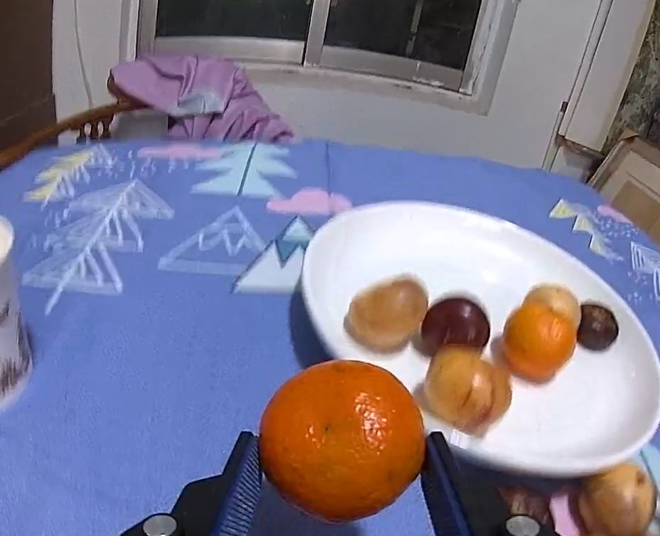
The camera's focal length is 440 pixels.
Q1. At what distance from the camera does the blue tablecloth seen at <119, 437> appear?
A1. 182 millimeters

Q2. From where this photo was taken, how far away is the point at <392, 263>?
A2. 322 millimeters

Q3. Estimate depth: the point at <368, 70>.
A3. 1354 millimeters

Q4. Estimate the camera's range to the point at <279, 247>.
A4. 338 millimeters

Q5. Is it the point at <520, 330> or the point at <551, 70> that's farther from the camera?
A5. the point at <551, 70>

